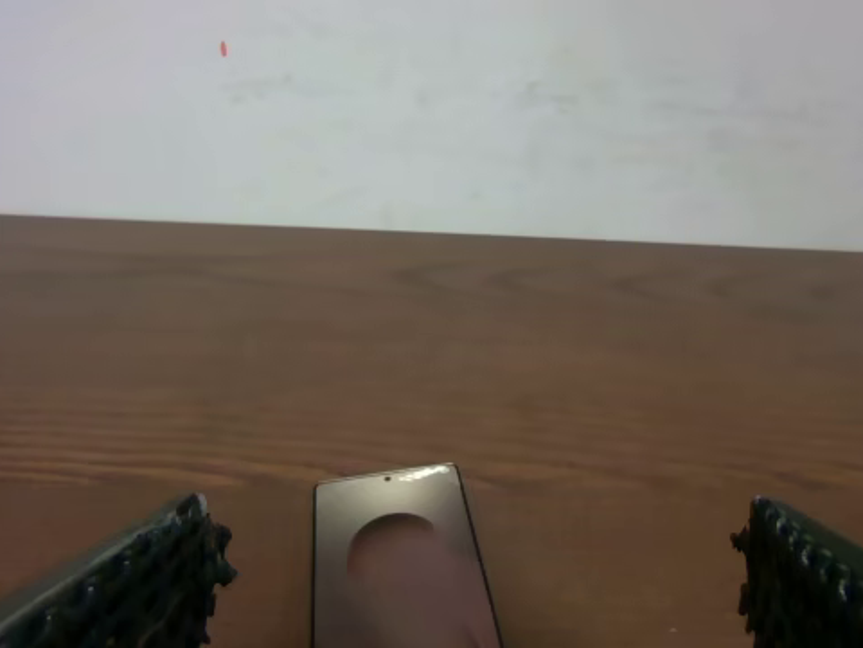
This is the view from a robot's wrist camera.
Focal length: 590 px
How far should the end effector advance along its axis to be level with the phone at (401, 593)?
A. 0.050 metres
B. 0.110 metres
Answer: B.
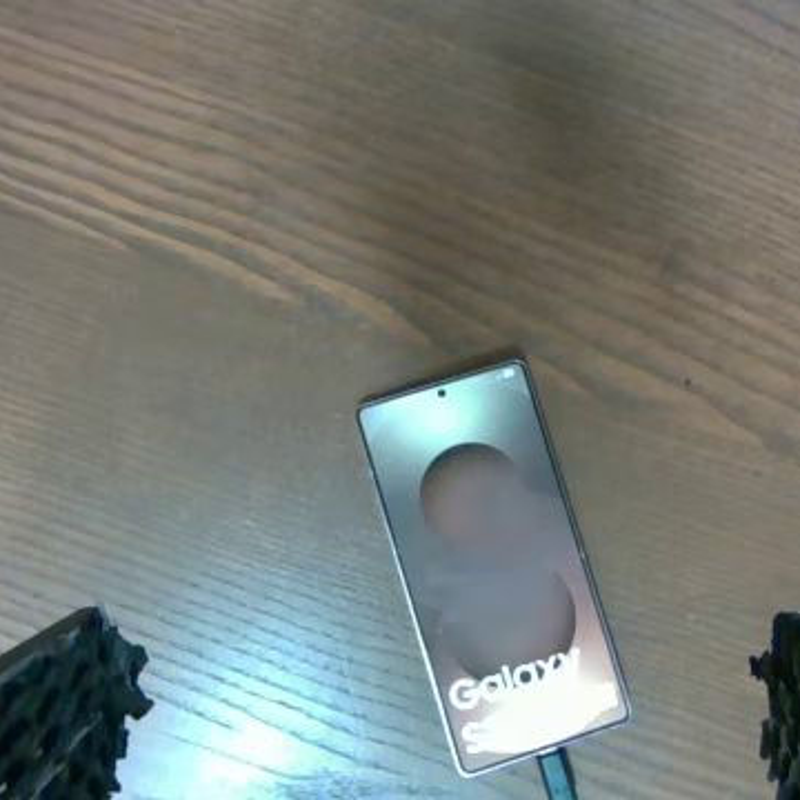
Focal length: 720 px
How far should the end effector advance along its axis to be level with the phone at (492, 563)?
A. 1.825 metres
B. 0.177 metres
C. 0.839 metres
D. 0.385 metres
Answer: B.
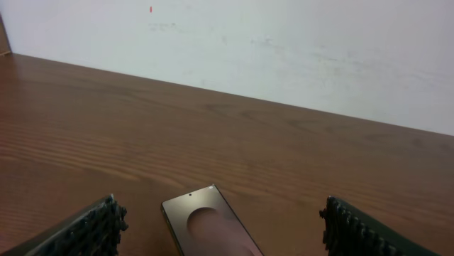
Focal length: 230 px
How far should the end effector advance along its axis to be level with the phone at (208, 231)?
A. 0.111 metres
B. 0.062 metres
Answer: A.
